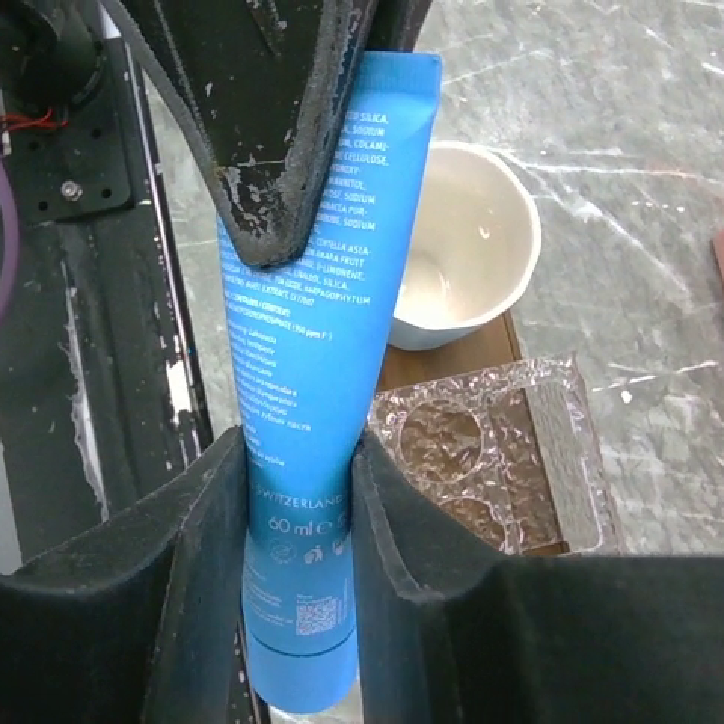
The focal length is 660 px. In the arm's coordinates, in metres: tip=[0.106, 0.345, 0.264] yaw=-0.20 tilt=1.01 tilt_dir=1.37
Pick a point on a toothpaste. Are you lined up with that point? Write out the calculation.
Toothpaste: at (314, 302)
Going straight down, the gripper lands at: (298, 441)
Gap right in the picture ~ 0.005 m
Gap up in the picture ~ 0.024 m
Picture right, in the arm's axes = (cos(yaw), sin(yaw)) = (cos(-0.20), sin(-0.20)) = (0.980, -0.199)
Picture up, in the arm's axes = (-sin(yaw), cos(yaw)) = (0.199, 0.980)
Move = gap right * picture right + gap up * picture up = 0.005 * (0.980, -0.199) + 0.024 * (0.199, 0.980) = (0.010, 0.023) m
Goal = tip + move = (0.106, 0.345) + (0.010, 0.023) = (0.116, 0.368) m
Distance to move = sqrt(0.010**2 + 0.023**2) = 0.025 m
Lined up (within 0.02 m)? 0.025 >= 0.02, so no
